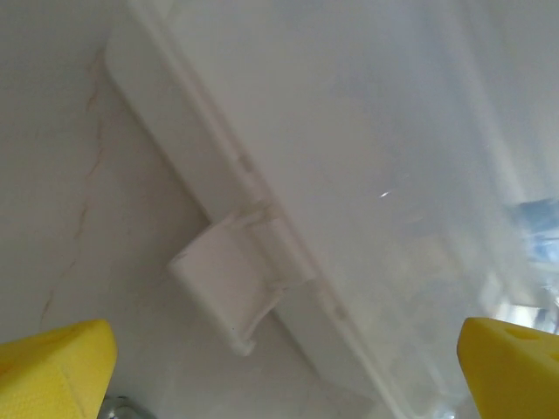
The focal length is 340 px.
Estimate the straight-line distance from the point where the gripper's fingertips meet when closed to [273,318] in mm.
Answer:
130

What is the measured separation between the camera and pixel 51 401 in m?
0.071

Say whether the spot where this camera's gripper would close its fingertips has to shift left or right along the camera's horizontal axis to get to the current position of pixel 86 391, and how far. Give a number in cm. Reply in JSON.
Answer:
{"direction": "left", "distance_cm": 4.9}

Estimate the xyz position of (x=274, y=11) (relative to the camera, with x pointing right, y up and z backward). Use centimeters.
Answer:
(-0.4, 14.3, -24.7)

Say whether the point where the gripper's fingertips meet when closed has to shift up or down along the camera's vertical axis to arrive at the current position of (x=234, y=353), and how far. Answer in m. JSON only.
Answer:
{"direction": "down", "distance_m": 0.050}

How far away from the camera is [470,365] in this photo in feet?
0.292

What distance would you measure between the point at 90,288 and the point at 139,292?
2.3cm

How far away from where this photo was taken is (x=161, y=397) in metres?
0.173

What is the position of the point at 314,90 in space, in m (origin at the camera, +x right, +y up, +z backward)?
(0.027, 0.091, -0.263)

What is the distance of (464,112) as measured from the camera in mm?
419

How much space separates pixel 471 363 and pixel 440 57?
1.328 feet

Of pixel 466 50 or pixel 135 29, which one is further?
pixel 466 50

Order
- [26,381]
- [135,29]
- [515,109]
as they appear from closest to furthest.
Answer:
[26,381]
[135,29]
[515,109]

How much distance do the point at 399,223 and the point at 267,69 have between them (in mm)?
174

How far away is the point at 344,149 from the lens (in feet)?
0.904

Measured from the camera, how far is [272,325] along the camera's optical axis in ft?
0.715

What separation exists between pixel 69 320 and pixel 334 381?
16.2 cm

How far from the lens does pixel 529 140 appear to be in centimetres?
53.3

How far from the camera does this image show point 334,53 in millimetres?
282

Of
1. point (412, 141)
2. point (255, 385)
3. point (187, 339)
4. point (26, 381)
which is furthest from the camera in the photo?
point (412, 141)

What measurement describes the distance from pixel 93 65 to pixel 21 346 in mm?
148

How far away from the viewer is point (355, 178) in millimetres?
280

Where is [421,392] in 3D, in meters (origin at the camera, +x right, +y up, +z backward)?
(0.084, -0.109, -0.203)

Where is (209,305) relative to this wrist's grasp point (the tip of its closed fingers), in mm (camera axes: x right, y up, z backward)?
(-31, -5, -49)

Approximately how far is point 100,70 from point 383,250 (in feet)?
0.781

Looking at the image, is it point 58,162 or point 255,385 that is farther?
point 255,385

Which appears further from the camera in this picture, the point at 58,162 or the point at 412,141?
the point at 412,141
